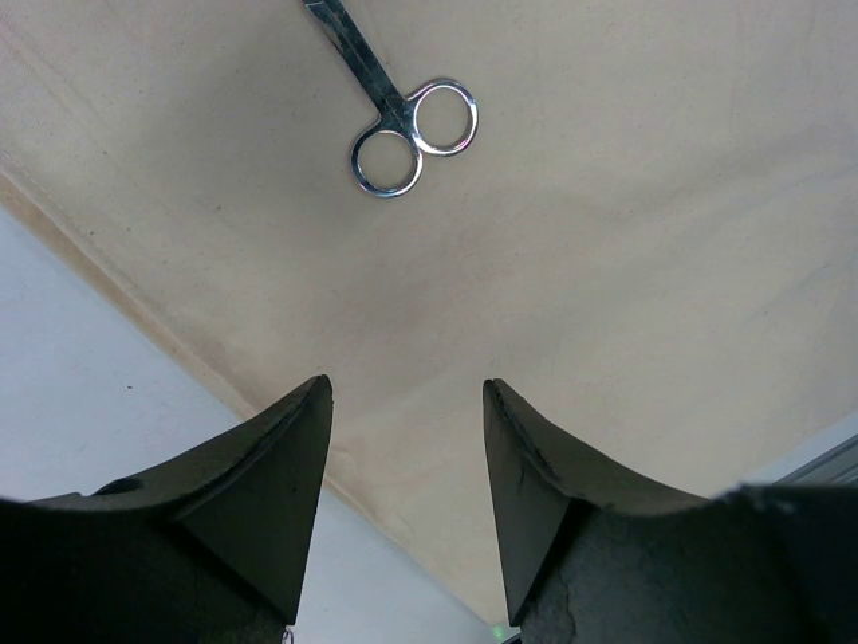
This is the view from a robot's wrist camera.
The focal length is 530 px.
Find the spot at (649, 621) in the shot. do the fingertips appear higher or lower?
higher
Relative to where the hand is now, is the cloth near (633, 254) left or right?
right
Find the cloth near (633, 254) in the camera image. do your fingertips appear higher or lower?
lower
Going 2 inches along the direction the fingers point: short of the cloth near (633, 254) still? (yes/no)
yes
